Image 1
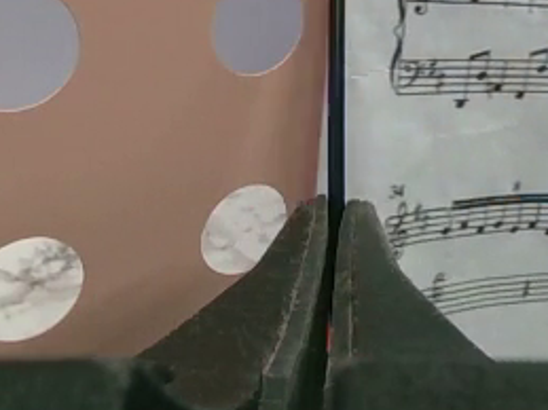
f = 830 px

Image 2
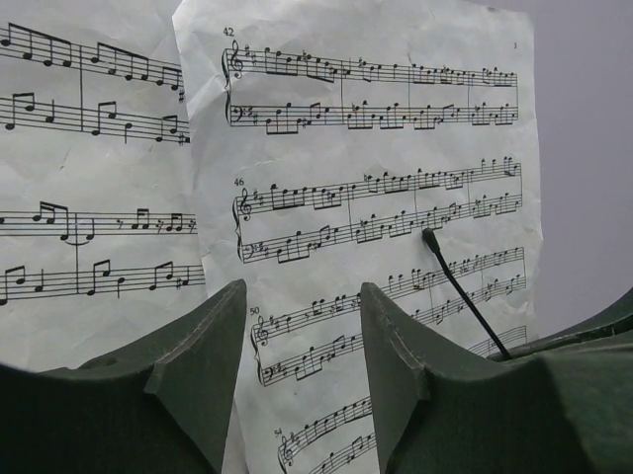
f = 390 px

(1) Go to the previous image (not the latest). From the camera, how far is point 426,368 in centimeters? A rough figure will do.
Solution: 3
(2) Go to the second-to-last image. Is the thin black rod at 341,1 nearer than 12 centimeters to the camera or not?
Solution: nope
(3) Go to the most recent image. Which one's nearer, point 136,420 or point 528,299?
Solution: point 136,420
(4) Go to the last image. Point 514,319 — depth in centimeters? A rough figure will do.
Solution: 26
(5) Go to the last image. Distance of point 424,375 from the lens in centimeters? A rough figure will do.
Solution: 6
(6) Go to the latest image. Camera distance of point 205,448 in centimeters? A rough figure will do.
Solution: 10
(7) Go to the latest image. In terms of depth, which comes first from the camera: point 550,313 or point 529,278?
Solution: point 529,278
